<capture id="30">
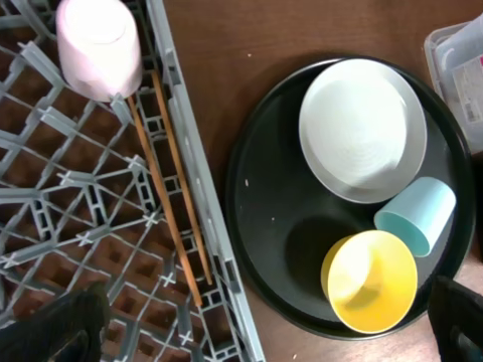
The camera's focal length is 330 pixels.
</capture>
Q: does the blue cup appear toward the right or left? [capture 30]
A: Right
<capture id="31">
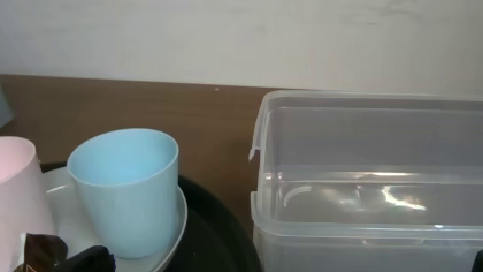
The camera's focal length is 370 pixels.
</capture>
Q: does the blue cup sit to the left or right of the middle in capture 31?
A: Left
